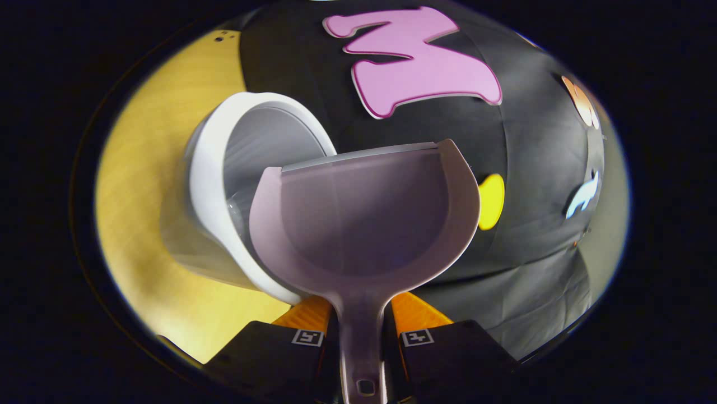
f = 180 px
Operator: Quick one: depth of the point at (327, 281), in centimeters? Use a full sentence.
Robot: Looking through the camera, the point at (327, 281) is about 13.1 cm away.
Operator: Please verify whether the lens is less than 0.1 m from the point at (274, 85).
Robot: No
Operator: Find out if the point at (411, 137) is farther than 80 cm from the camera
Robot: No
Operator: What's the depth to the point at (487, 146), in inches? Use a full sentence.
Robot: In this image, the depth of the point at (487, 146) is roughly 10.7 in.
